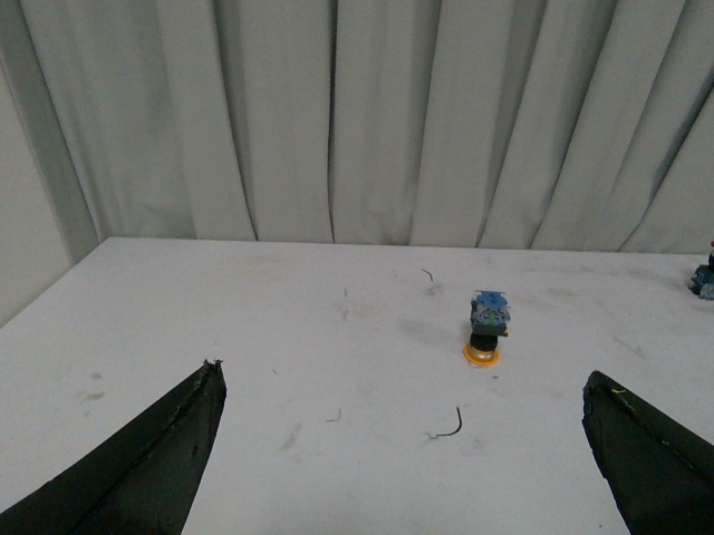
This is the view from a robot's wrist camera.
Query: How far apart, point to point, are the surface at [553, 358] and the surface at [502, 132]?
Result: approximately 30.7 centimeters
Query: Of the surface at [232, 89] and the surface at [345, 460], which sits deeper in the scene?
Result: the surface at [232, 89]
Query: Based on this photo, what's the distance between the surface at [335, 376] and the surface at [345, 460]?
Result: approximately 10.4 centimeters
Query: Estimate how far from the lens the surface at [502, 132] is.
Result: approximately 60.2 centimeters
